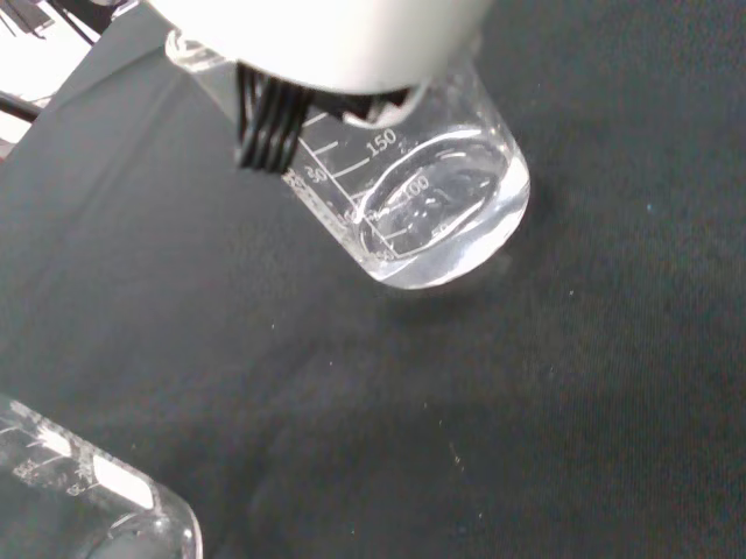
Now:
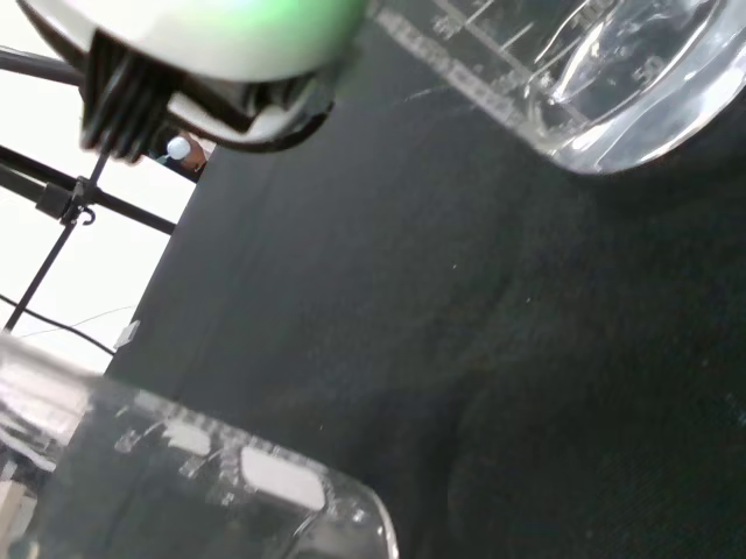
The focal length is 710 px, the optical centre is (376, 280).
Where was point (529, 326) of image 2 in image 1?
[328, 384]
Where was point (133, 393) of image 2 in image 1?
[8, 400]
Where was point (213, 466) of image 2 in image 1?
[73, 467]
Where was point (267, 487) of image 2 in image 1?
[107, 485]
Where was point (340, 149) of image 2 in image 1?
[171, 197]
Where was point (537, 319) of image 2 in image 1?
[335, 380]
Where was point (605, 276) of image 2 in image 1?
[387, 356]
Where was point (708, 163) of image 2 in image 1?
[461, 292]
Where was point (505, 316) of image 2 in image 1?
[310, 373]
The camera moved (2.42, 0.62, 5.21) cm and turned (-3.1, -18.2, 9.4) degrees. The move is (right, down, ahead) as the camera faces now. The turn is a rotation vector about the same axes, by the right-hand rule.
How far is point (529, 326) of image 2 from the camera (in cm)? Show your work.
Match in image 1: (328, 384)
Lens distortion: small
Corrected for the turn = (328, 384) rotated by (3.1, 18.2, -9.4) degrees = (571, 335)
Disparity in x = 571 - 529 = 42 px
Pixels from centre = 571 - 376 = 195 px
Depth = (focal length * move right - pixels from centre * move ahead) / disparity = (710 * 2.42 - 195 * 5.21) / 42 = (1718.2 - 1015.95) / 42 = 702.25 / 42 = 16.7 cm
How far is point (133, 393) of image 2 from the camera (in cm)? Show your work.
Match in image 1: (8, 400)
Lens distortion: small
Corrected for the turn = (8, 400) rotated by (3.1, 18.2, -9.4) degrees = (280, 386)
Disparity in x = 280 - 133 = 147 px
Pixels from centre = 280 - 376 = -96 px
Depth = (focal length * move right - pixels from centre * move ahead) / disparity = (710 * 2.42 - (-96) * 5.21) / 147 = (1718.2 - (-500.16)) / 147 = 2218.36 / 147 = 15.1 cm
